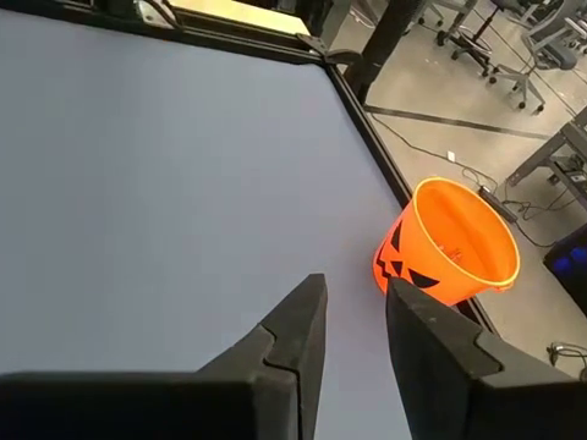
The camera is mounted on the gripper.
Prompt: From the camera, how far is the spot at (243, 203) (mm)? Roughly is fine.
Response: around 487 millimeters

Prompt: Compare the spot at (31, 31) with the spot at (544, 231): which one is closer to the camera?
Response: the spot at (31, 31)

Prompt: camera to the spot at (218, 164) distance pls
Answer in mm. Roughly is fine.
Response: around 508 millimeters

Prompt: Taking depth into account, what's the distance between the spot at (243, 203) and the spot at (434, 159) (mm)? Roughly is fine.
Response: around 2259 millimeters

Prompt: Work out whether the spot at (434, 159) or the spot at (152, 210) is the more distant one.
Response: the spot at (434, 159)

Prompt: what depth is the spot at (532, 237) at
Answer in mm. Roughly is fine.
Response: around 2408 millimeters

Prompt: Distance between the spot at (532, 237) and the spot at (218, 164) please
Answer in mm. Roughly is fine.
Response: around 2508 millimeters

